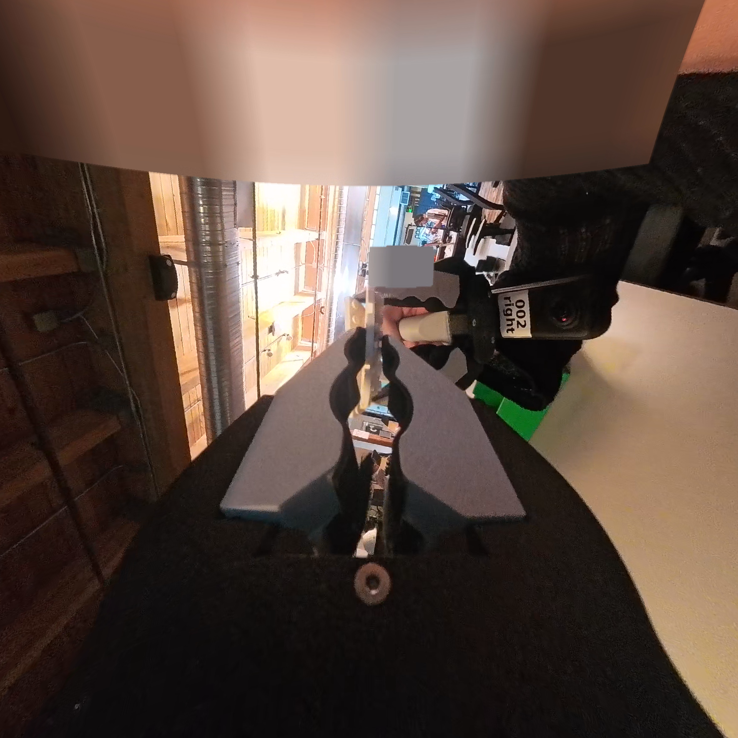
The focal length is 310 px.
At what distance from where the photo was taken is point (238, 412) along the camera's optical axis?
125.56 inches

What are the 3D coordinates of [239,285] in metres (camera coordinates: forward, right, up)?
(2.725, -1.142, 0.739)

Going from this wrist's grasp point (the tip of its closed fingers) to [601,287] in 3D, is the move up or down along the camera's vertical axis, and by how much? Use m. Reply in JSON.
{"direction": "up", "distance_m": 0.039}

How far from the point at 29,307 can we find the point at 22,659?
7.779 ft

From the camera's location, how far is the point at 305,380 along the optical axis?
102 mm

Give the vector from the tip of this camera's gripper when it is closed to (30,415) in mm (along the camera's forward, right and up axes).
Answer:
(1576, -1889, -274)

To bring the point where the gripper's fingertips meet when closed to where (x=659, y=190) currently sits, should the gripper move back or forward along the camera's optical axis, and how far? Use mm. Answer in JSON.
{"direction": "forward", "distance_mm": 56}

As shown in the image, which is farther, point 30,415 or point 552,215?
point 30,415

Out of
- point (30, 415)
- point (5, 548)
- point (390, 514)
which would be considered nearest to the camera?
point (390, 514)

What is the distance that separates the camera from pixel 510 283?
1.195 ft

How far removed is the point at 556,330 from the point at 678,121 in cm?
12.9

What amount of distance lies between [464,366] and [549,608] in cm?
20.4

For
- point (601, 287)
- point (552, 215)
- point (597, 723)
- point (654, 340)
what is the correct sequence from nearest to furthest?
point (597, 723)
point (601, 287)
point (552, 215)
point (654, 340)

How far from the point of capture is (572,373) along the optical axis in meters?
0.600

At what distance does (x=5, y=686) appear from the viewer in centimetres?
200.7

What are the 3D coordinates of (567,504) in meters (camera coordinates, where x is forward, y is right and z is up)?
(0.066, 0.042, -0.029)

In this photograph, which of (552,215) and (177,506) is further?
(552,215)

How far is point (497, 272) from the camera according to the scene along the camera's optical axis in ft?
5.106

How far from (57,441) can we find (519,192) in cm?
299.7

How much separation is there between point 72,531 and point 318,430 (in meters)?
3.753

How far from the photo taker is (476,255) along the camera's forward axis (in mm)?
2138

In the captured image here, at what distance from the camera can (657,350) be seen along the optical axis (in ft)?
1.359

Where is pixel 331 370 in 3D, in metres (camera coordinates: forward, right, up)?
(0.106, -0.013, -0.001)

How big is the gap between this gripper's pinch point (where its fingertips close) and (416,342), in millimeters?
122

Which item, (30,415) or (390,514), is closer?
(390,514)

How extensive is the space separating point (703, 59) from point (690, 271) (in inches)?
43.95

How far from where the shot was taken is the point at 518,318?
25.9cm
